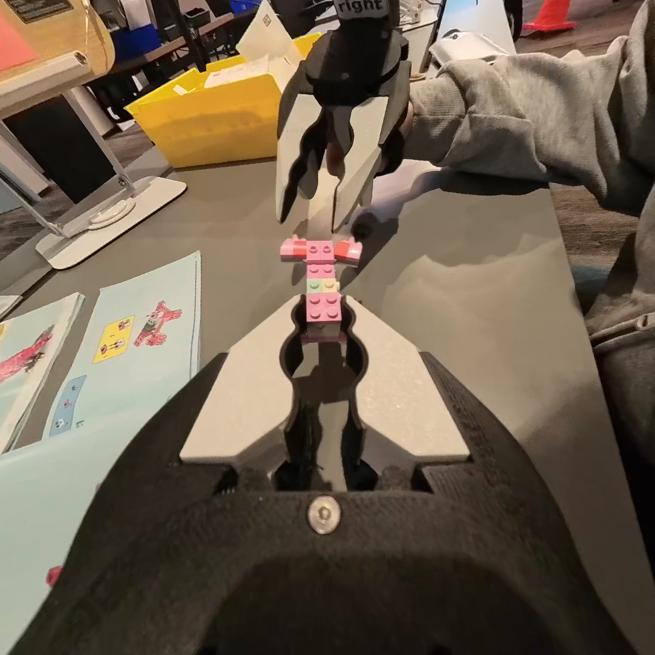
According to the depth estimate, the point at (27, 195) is 297.5 cm from the camera.
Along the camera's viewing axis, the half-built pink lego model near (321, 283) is 14.6 cm out.
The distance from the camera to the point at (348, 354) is 13.3 cm.
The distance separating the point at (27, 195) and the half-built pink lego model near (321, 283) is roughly 452.6 cm.
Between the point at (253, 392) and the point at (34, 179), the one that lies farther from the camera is the point at (34, 179).
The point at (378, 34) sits 20.4 cm from the camera.
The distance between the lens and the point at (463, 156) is 26.5 cm.
